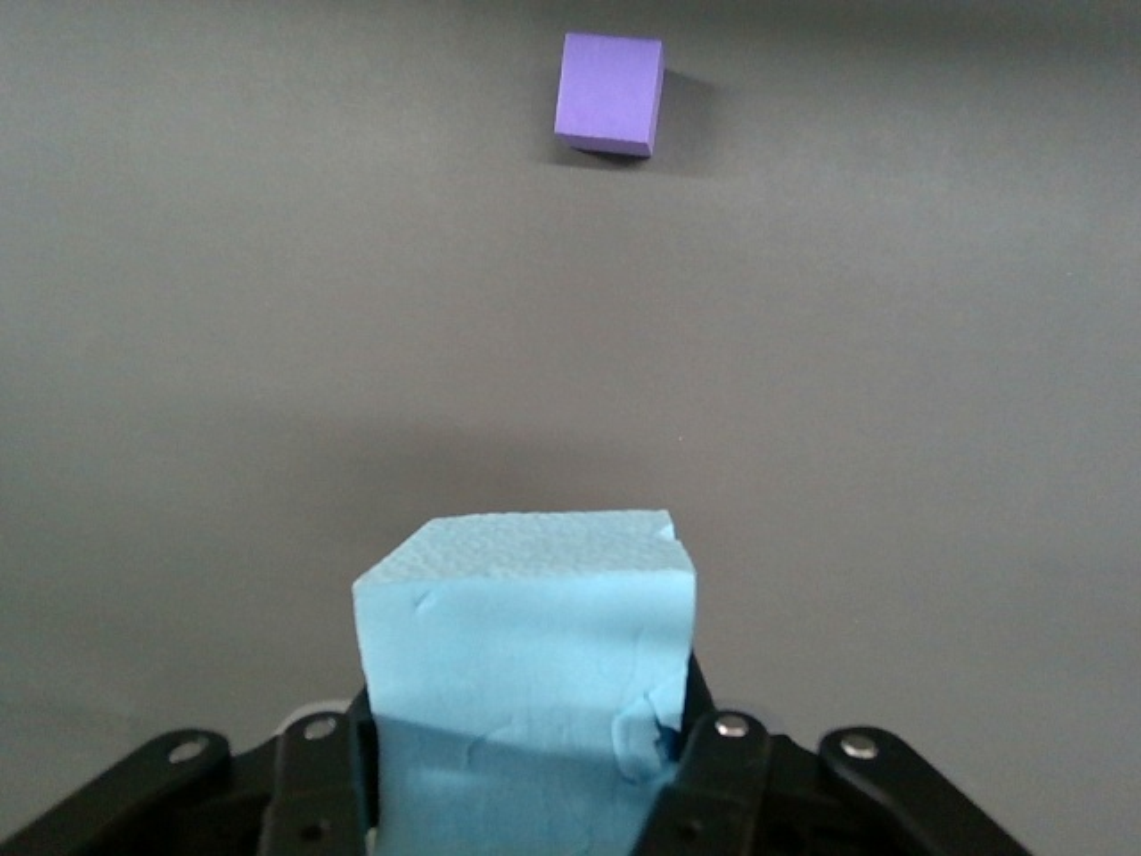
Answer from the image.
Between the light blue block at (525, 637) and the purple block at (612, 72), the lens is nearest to the light blue block.
